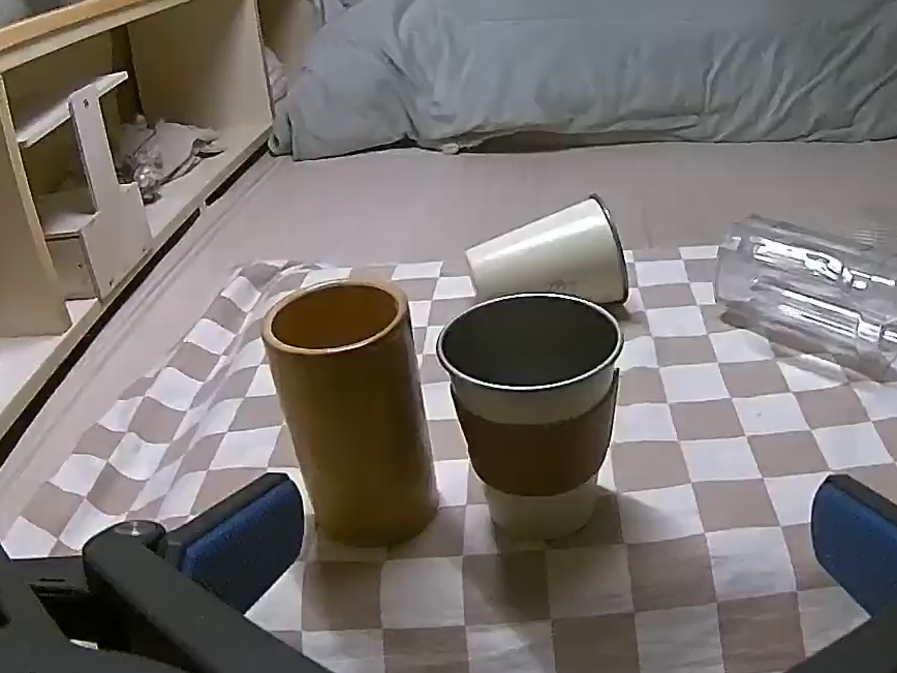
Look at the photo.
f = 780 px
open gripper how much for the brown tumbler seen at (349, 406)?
0.066 meters
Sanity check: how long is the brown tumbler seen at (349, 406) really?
0.137 meters
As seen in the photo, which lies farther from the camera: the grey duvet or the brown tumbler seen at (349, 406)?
the grey duvet
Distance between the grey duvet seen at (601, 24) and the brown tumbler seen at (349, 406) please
0.981 meters
